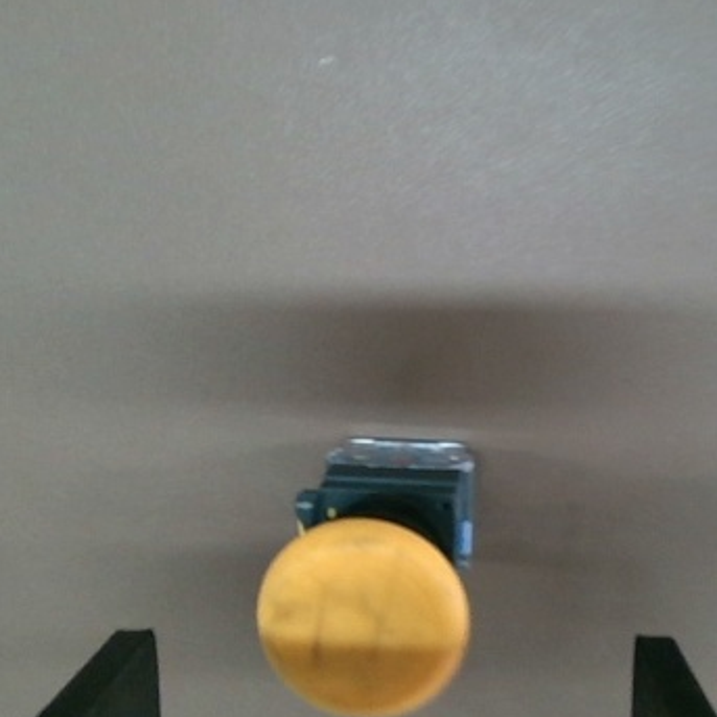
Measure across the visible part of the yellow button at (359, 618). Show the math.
True size: about 3.8 cm
Edge pixels: (258, 618), (469, 618)
Size in the image = 469 - 258 = 211 px
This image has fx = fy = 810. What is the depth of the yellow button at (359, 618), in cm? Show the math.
Depth = focal length * true size / size in the image = 810 * 3.8 / 211 = 14.6 cm
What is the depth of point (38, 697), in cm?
23.5
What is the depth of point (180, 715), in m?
0.235
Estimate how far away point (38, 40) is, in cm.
20.6
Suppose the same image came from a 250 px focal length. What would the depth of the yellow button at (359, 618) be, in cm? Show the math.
Depth = focal length * true size / size in the image = 250 * 3.8 / 211 = 4.5 cm
